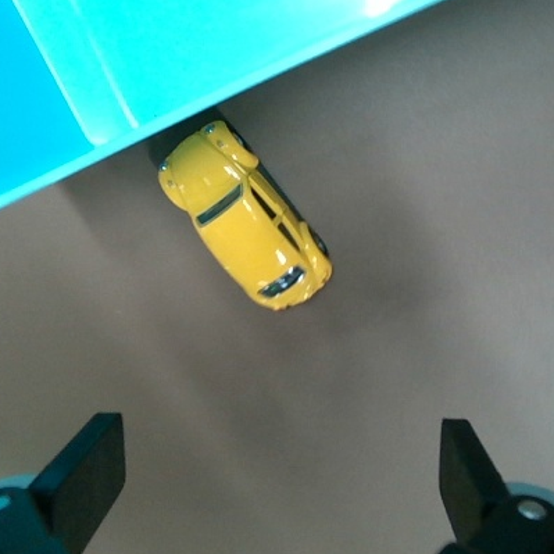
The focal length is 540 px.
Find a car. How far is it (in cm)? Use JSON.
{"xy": [246, 221], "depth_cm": 26.2}
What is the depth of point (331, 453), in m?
0.337
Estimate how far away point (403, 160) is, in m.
0.285
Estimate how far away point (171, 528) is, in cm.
35.8
